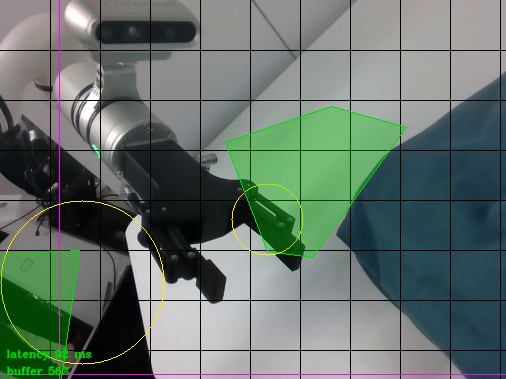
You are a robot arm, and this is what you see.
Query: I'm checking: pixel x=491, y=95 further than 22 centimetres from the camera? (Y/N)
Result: Y.
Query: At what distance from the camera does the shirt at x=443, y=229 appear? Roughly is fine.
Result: The camera is 36 centimetres from the shirt at x=443, y=229.
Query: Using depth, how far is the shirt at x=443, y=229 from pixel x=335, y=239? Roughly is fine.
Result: About 10 centimetres apart.
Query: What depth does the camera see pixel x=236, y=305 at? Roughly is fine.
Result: Estimated at 47 centimetres.
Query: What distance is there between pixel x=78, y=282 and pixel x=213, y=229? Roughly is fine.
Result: Straight line: 169 centimetres.
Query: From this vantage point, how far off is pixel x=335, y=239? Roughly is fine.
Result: Approximately 44 centimetres.
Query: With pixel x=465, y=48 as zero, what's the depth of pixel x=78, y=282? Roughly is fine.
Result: It's 133 centimetres deeper.
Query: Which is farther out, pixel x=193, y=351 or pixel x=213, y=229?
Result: It would be pixel x=193, y=351.
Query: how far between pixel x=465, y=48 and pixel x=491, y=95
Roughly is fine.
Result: It comes to 11 centimetres.
